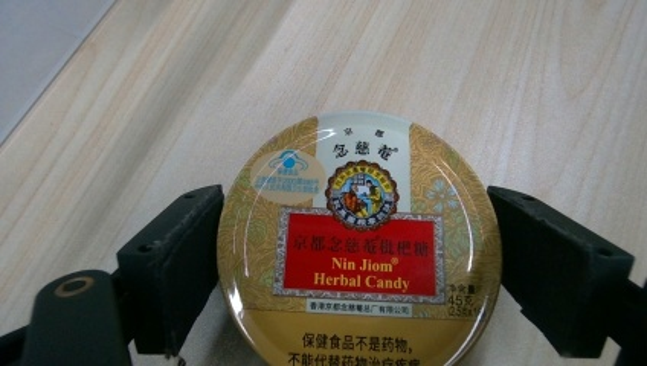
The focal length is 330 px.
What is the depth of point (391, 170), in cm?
7.5
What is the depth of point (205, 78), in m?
0.119
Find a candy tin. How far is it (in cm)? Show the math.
Location: (360, 244)
Edge pixels: (218, 237), (498, 237)
Size in the image = 498 - 218 = 280 px
Physical size ~ 6.1 cm
Distance = focal length * physical size / size in the image = 330 * 6.1 / 280 = 7.2 cm
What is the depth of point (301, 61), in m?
0.122
